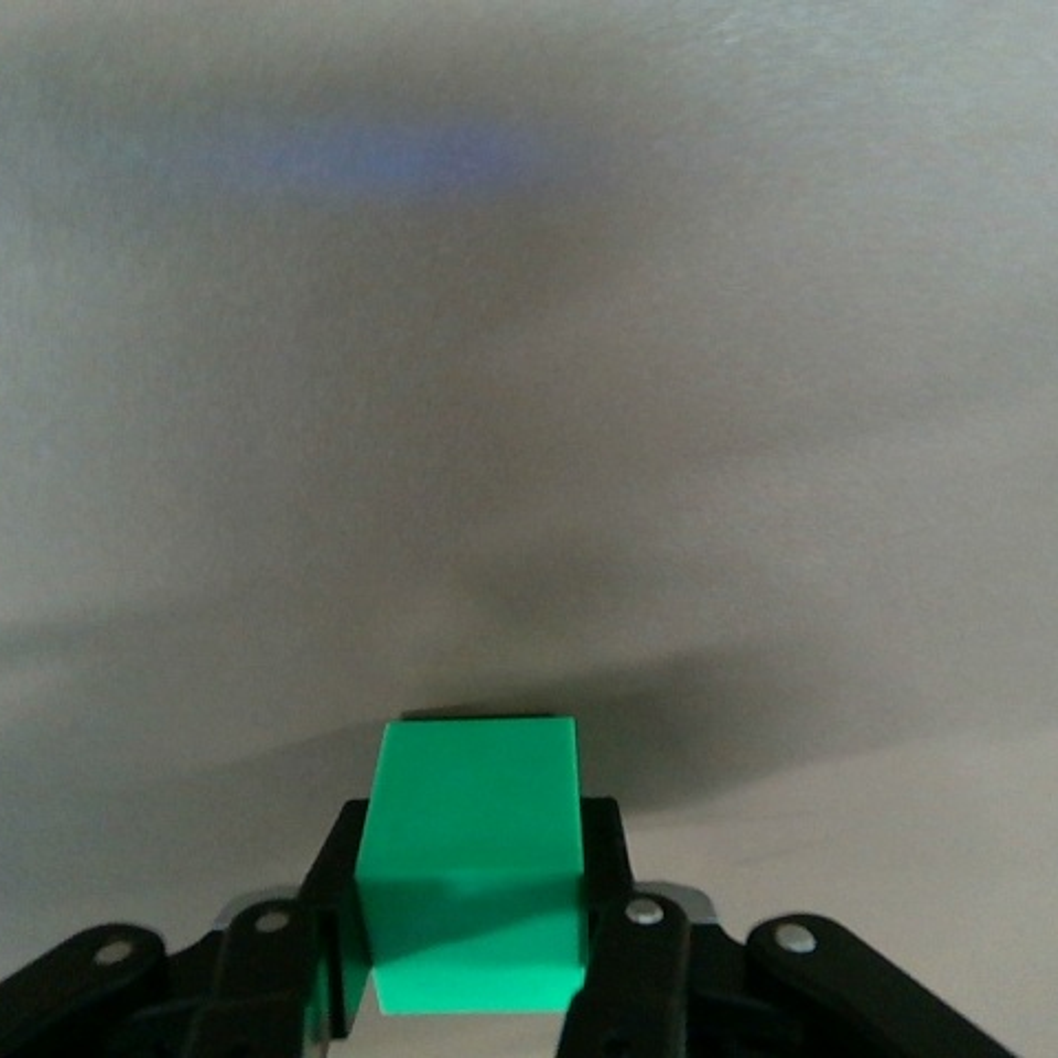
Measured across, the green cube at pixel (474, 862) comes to 3 centimetres.
